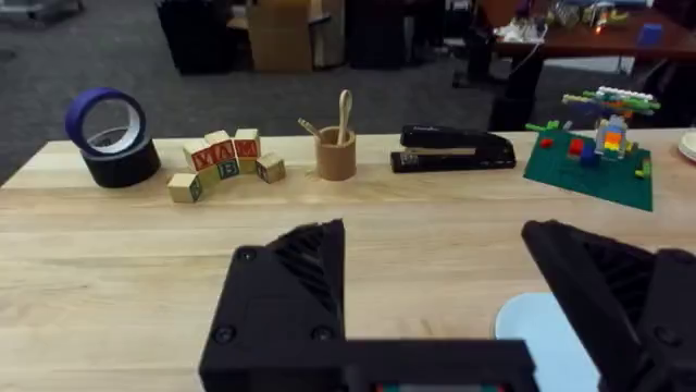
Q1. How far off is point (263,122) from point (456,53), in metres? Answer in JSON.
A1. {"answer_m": 1.874}

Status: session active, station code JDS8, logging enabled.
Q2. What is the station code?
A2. The station code is JDS8.

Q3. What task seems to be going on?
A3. Tabletop object manipulation with a gripper.

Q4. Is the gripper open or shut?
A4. The gripper is open.

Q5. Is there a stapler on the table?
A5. Yes, a black one.

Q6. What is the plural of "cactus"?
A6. Cacti or cactuses.

